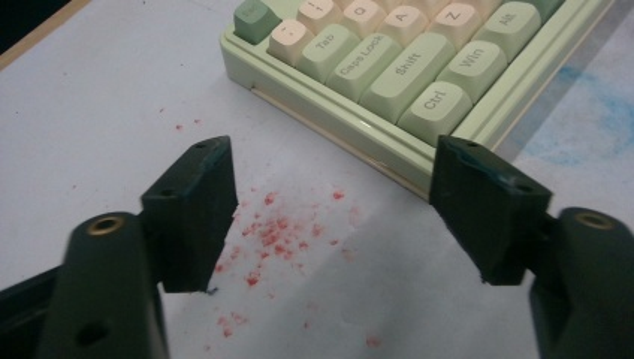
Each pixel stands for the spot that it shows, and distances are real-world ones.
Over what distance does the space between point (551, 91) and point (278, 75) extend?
11.8cm

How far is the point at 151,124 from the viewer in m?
0.199

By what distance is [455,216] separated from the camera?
95 mm

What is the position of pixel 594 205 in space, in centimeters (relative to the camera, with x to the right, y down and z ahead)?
(9.7, 0.9, 11.2)

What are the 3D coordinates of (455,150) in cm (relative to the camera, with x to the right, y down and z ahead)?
(4.0, -0.8, 9.3)

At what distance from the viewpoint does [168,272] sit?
0.258 ft

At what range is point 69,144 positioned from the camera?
212mm

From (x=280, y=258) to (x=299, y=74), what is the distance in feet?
0.265

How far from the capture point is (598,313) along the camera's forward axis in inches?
2.00

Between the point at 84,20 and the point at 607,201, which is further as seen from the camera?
the point at 84,20

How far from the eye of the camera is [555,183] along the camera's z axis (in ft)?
0.391

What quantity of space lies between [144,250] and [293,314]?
2.83 inches

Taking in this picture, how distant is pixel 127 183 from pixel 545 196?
19.0 centimetres

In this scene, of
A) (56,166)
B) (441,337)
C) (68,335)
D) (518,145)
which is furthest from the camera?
(56,166)

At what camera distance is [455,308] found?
10.9 cm

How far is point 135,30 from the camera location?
0.262 m

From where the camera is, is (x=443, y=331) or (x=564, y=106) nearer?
(x=443, y=331)

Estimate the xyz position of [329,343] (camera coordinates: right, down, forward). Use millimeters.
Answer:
(5, 58, 114)

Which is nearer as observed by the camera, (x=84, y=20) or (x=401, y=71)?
(x=401, y=71)

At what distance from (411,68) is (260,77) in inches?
2.96

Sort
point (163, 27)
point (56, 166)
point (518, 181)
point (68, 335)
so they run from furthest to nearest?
point (163, 27) > point (56, 166) > point (518, 181) > point (68, 335)

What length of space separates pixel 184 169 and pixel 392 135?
7.4 centimetres

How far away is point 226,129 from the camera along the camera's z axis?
179mm
